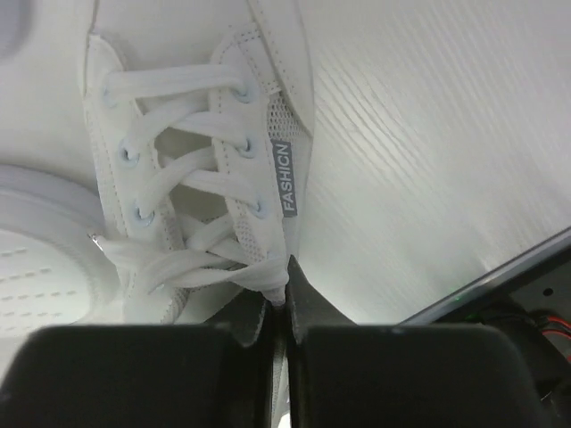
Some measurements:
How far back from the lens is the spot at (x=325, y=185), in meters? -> Maybe 0.22 m.
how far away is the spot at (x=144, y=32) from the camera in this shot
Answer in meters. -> Close to 0.17 m.
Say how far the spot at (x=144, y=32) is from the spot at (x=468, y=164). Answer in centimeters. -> Roughly 19 cm in a straight line.
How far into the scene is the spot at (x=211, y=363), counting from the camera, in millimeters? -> Looks like 34 mm.
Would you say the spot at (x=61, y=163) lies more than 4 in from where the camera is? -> Yes.
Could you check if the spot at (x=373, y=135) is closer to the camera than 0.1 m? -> No.
